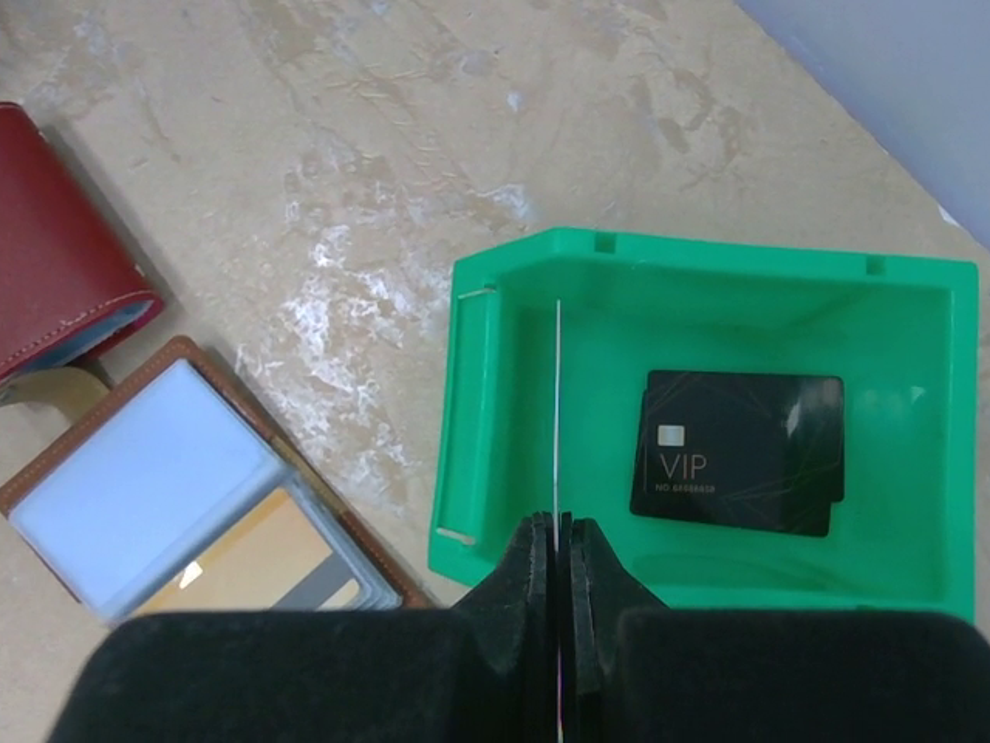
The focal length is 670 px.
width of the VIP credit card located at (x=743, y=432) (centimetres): 8.8
